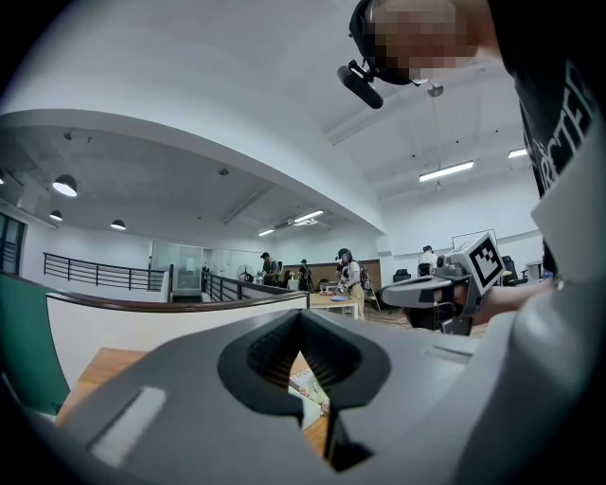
pixel <240, 131> camera depth: 1.03 metres
Euclidean pixel <372, 159>–pixel <348, 191>: 1.27 metres
distance camera to pixel <169, 194>: 3.51 metres
